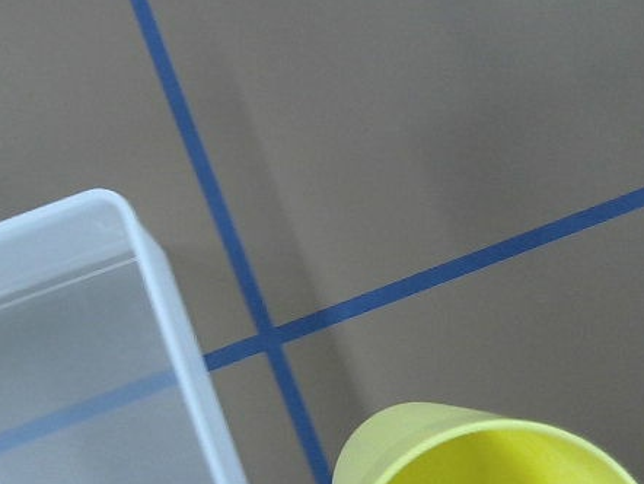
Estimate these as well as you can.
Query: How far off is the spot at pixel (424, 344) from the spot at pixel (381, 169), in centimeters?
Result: 10.3 centimeters
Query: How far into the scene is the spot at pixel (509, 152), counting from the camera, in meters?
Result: 0.399 meters
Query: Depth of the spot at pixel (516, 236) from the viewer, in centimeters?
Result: 39.3 centimeters
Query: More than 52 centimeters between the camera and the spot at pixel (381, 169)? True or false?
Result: False
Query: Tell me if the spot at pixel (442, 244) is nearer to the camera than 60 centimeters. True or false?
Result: True
